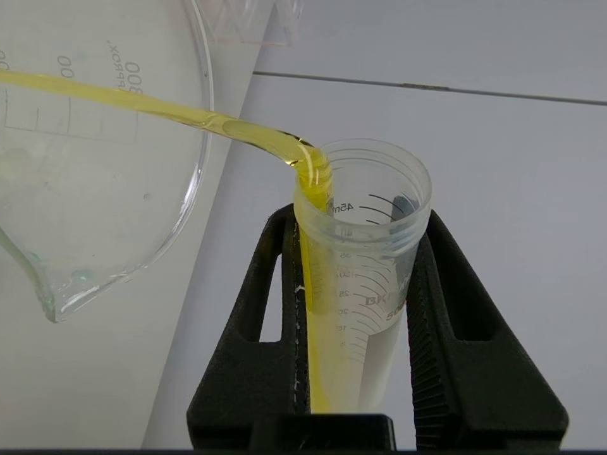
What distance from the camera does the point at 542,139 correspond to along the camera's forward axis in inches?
14.27

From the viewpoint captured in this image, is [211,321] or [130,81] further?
[211,321]

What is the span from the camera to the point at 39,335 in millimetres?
210

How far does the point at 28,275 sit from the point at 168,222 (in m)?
0.122

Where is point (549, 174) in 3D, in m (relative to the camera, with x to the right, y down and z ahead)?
(0.216, -0.047, 0.352)

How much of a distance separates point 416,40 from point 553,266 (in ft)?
0.838

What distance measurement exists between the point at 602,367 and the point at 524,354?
0.893 ft

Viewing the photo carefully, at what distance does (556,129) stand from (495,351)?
1.117ft

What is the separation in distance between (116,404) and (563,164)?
0.403 metres

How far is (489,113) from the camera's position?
379 millimetres

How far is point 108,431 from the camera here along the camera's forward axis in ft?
0.912

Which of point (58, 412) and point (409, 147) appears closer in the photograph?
point (58, 412)

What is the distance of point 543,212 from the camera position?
13.48 inches

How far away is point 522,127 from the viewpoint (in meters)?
0.369

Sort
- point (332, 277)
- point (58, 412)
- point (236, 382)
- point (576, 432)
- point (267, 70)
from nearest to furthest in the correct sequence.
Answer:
1. point (236, 382)
2. point (332, 277)
3. point (58, 412)
4. point (576, 432)
5. point (267, 70)

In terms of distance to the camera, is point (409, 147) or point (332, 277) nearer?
point (332, 277)

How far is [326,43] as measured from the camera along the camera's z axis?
433 mm

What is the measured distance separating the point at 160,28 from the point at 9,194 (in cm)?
14.8

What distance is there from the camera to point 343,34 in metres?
0.434

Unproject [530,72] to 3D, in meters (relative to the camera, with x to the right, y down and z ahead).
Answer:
(0.217, -0.148, 0.384)

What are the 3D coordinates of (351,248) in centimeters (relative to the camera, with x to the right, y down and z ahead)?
(1.5, 0.7, 12.8)

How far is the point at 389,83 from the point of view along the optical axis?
1.332ft

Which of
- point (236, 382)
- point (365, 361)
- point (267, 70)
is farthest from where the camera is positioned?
point (267, 70)
